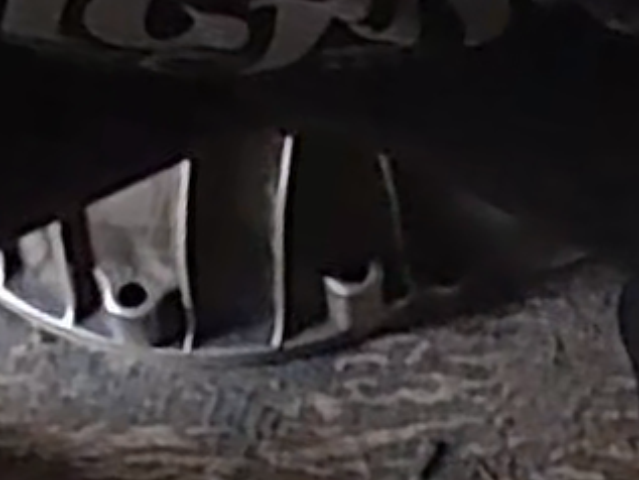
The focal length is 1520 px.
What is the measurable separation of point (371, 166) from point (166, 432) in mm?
150

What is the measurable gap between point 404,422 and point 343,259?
0.08 m

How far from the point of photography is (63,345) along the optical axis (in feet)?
2.26

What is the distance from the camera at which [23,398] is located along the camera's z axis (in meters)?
0.68

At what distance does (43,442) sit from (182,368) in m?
0.07

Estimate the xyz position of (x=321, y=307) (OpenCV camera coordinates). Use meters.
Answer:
(0.001, 0.030, 0.665)

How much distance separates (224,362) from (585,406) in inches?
6.34

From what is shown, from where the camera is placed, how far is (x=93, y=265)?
66.1 centimetres

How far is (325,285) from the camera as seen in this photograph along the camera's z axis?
65.7 centimetres

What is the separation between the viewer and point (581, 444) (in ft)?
2.15

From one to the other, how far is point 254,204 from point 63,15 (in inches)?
12.85

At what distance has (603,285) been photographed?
2.247 feet

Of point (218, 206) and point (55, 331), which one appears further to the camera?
point (55, 331)

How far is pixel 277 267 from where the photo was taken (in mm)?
649

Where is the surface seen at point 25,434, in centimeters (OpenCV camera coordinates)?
(-12.9, 8.6, 67.5)

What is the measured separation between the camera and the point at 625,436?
0.66 metres

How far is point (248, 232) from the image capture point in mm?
634

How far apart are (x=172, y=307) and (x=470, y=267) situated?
0.447ft

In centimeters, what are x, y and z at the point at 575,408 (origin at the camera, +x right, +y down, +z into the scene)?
(11.3, 7.4, 66.5)
